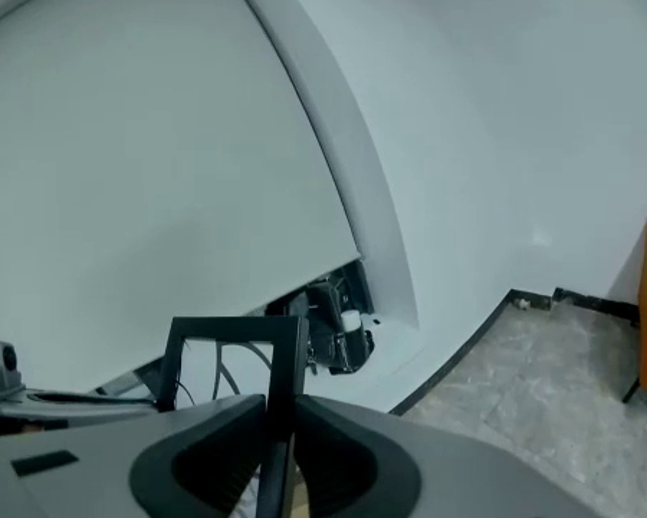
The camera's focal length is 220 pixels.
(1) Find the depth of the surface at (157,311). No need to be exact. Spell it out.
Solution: Fifty centimetres.
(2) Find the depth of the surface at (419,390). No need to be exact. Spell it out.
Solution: Eighty-two centimetres.
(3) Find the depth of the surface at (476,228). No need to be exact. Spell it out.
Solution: Ninety centimetres.
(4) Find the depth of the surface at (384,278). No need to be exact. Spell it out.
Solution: Eighty-one centimetres.
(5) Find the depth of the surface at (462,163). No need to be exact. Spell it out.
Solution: Eighty-four centimetres.
